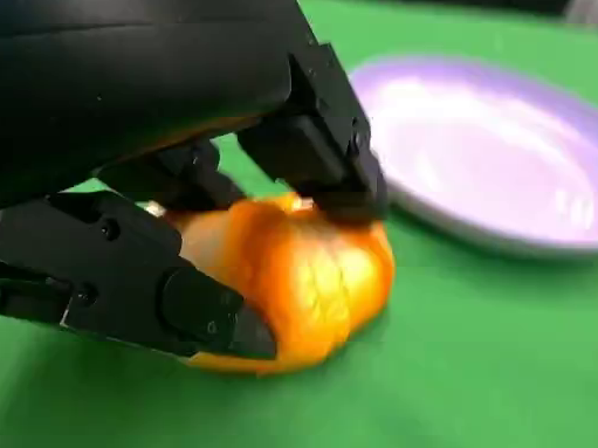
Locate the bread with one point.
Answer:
(300, 282)

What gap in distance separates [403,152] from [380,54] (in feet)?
0.46

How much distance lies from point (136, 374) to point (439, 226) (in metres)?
0.14

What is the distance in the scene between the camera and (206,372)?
0.15 metres

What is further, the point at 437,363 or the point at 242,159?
the point at 242,159

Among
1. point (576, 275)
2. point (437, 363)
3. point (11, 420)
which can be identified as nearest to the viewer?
point (11, 420)

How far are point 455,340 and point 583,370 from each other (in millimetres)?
49

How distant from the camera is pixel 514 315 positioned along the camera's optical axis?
185 millimetres

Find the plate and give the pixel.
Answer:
(516,159)

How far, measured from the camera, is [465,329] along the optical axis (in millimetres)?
178

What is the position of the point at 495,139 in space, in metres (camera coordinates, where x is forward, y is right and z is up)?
(0.282, 0.120, 0.052)

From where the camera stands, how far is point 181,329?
0.10 meters

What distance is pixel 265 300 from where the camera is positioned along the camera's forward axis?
133 millimetres

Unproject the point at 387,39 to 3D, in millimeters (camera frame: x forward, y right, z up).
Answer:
(386, 74, 155)

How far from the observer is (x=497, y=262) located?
0.21 m

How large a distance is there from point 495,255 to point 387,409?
3.83 inches

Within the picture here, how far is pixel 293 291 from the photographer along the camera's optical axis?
0.13m

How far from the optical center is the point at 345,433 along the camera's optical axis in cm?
14.2
